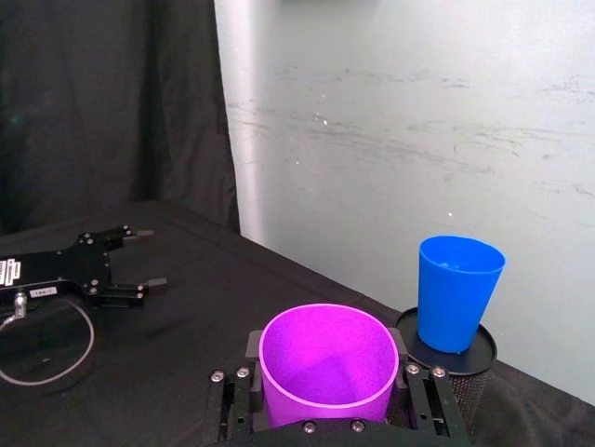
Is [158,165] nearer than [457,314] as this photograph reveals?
No

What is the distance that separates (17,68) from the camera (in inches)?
26.13

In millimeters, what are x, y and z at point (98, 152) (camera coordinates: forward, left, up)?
(782, 427, 154)

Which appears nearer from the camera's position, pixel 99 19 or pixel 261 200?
pixel 99 19

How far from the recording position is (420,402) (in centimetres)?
12.7

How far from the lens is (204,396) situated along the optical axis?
369mm

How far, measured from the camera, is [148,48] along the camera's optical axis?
2.592ft

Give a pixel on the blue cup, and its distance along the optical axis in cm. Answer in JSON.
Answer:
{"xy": [456, 293], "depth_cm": 26.9}

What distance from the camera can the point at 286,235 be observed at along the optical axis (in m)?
1.077

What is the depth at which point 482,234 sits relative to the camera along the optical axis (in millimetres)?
689

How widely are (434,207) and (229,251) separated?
415mm

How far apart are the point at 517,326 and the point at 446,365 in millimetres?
519

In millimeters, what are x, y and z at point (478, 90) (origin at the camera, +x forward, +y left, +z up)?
(620, -310, 228)

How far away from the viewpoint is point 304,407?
0.118 meters

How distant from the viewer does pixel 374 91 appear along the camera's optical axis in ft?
2.462

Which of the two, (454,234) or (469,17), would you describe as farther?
(454,234)

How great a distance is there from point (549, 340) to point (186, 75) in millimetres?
950

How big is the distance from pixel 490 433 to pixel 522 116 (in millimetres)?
484

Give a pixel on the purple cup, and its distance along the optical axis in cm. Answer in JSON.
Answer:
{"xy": [325, 358], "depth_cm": 16.5}
